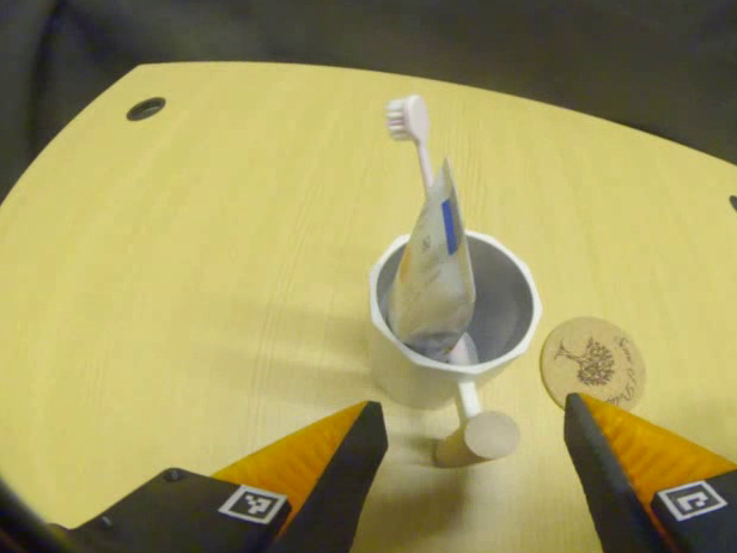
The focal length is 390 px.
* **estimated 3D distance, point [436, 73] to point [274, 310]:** 47 cm
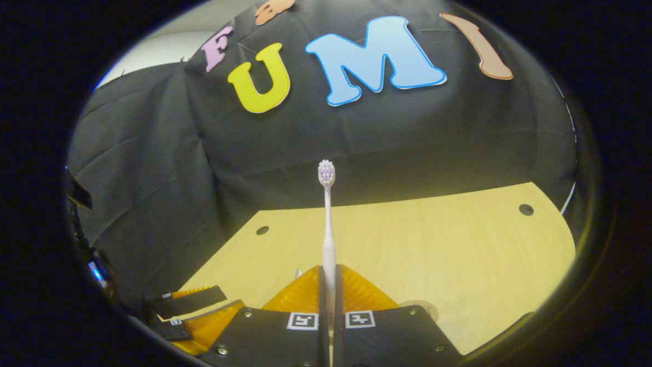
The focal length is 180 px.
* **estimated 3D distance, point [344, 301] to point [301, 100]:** 62 cm
